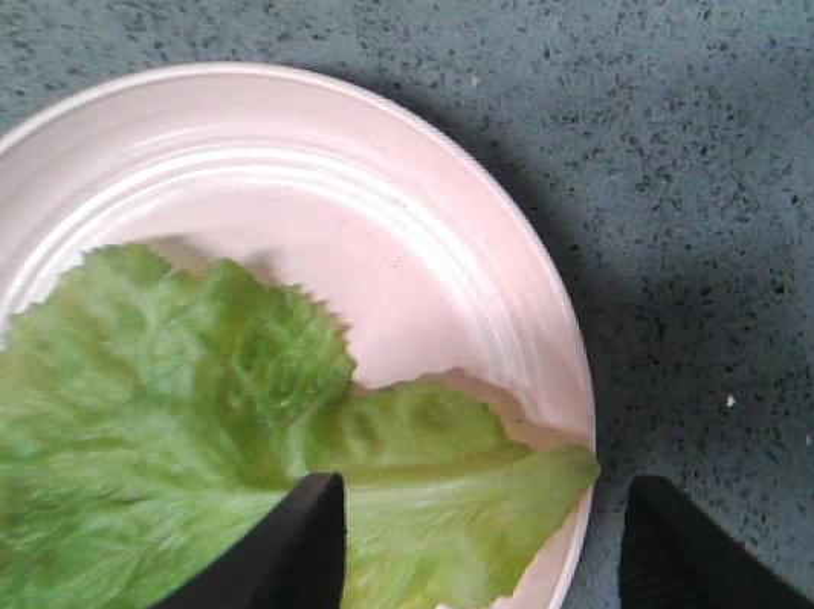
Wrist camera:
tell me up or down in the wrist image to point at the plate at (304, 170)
Up.
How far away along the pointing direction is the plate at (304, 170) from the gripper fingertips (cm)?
12.0 cm.
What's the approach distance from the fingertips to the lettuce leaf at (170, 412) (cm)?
8.4 cm.
